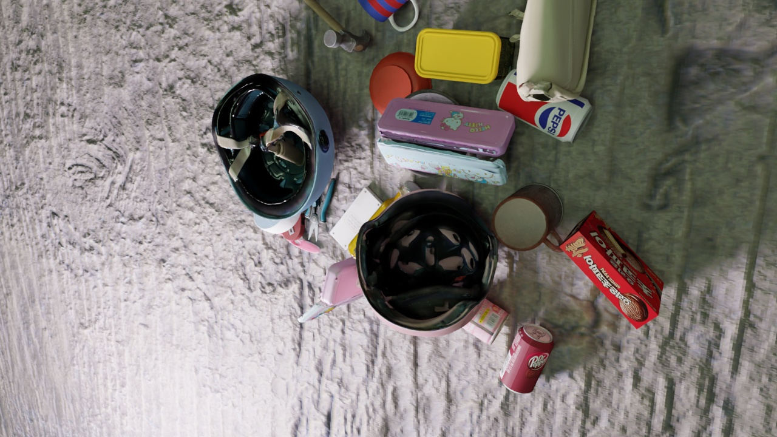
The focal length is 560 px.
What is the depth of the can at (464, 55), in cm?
87.0
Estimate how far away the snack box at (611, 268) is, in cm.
82.4
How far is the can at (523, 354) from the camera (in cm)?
96.6
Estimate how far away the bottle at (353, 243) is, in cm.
104.3
